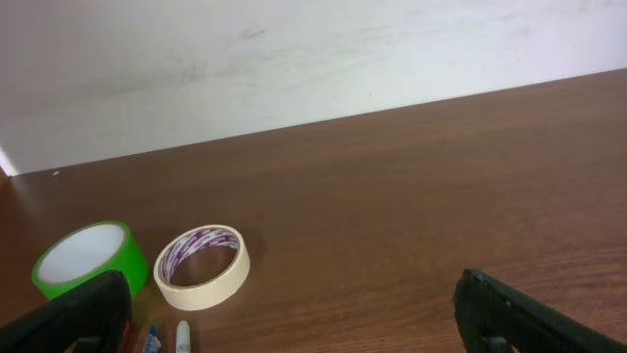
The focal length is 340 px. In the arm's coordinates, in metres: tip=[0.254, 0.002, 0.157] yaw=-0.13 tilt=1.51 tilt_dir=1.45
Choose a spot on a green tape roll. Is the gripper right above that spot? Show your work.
Green tape roll: at (99, 249)
Where the gripper would land: below the picture
Offset right in the picture: about -0.238 m
Offset up in the picture: about 0.201 m
Picture right, in the arm's axes = (cos(yaw), sin(yaw)) = (cos(-0.13), sin(-0.13)) = (0.992, -0.130)
Picture up, in the arm's axes = (-sin(yaw), cos(yaw)) = (0.130, 0.992)
Move = offset right * picture right + offset up * picture up = -0.238 * (0.992, -0.130) + 0.201 * (0.130, 0.992) = (-0.210, 0.230) m
Target = tip + move = (0.254, 0.002) + (-0.210, 0.230) = (0.044, 0.232) m
Distance to move = sqrt((-0.210)^2 + 0.230^2) = 0.311 m
Lined up (within 0.02 m)? 0.311 >= 0.02, so no
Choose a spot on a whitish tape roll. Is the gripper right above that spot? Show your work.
Whitish tape roll: at (196, 297)
Where the gripper would land: below the picture
Offset right in the picture: about -0.115 m
Offset up in the picture: about 0.134 m
Picture right, in the arm's axes = (cos(yaw), sin(yaw)) = (cos(-0.13), sin(-0.13)) = (0.992, -0.130)
Picture up, in the arm's axes = (-sin(yaw), cos(yaw)) = (0.130, 0.992)
Move = offset right * picture right + offset up * picture up = -0.115 * (0.992, -0.130) + 0.134 * (0.130, 0.992) = (-0.097, 0.148) m
Target = tip + move = (0.254, 0.002) + (-0.097, 0.148) = (0.157, 0.150) m
Distance to move = sqrt((-0.097)^2 + 0.148^2) = 0.177 m
Lined up (within 0.02 m)? 0.177 >= 0.02, so no
